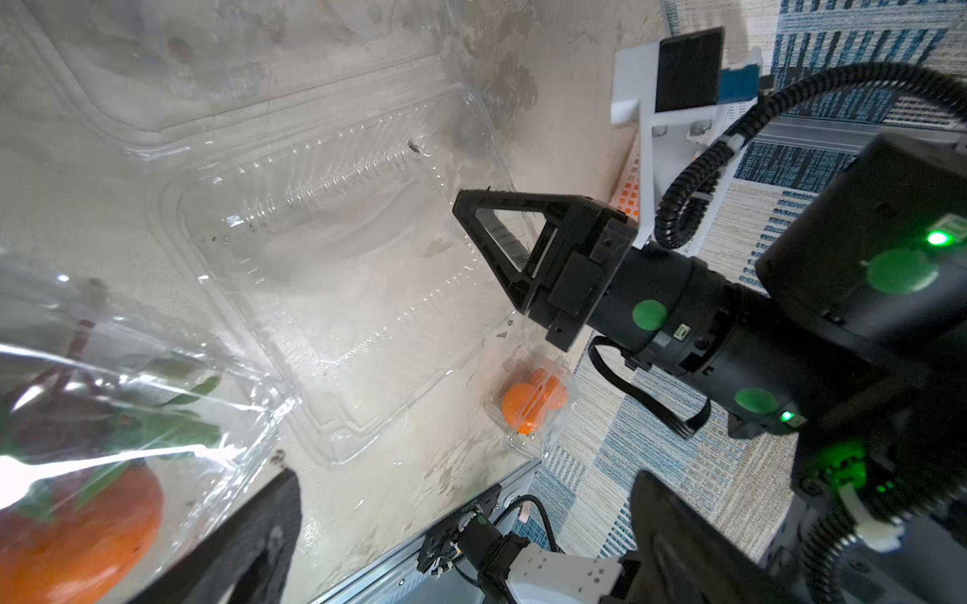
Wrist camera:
The lateral offset of the empty container at [324, 273] from the gripper fingertips is 95 millimetres left.
Measured along the approach axis, the fingertips are short of the empty container at [324, 273] by 142 millimetres.
